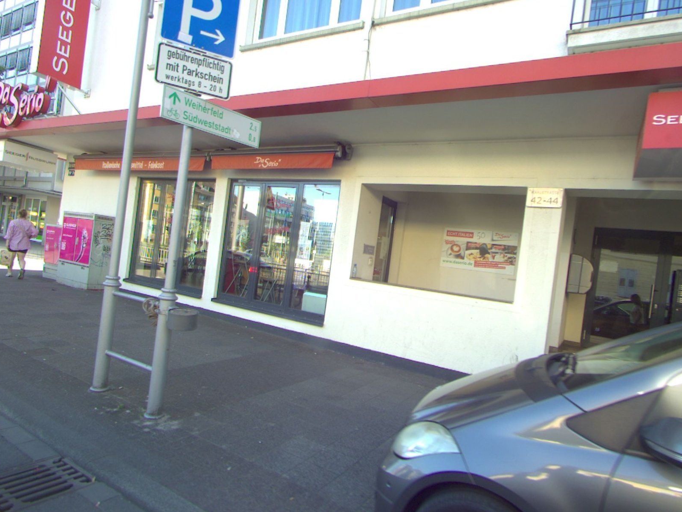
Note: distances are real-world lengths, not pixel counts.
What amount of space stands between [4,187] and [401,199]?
112ft

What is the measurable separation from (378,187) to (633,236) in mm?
5100

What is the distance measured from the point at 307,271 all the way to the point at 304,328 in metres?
0.96

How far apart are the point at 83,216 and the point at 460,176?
349 inches

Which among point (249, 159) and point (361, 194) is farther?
point (249, 159)

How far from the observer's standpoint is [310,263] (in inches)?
294

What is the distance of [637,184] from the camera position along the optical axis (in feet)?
16.1

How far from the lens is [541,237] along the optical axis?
17.8ft

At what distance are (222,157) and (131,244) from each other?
12.3 feet

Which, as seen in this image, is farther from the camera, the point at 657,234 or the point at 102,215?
the point at 102,215

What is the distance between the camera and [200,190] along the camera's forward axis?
48.7 ft

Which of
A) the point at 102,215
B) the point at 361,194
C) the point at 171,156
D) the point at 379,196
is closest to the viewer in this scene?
the point at 361,194

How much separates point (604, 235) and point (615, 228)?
9.1 inches

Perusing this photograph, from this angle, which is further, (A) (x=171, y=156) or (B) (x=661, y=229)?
(A) (x=171, y=156)

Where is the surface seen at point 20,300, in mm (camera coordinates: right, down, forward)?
(-5906, 786, 7884)

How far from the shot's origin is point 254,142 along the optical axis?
404 centimetres

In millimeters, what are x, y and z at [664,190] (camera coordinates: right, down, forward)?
(3730, -731, 4782)

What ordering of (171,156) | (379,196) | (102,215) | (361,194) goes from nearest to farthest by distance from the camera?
1. (361,194)
2. (379,196)
3. (171,156)
4. (102,215)

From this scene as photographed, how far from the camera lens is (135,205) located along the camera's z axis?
397 inches

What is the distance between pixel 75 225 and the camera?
10314 mm

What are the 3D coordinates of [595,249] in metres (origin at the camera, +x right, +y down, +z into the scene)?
(5.03, -0.12, 8.20)

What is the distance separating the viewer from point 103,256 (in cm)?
1017

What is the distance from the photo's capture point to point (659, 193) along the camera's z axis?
488 cm
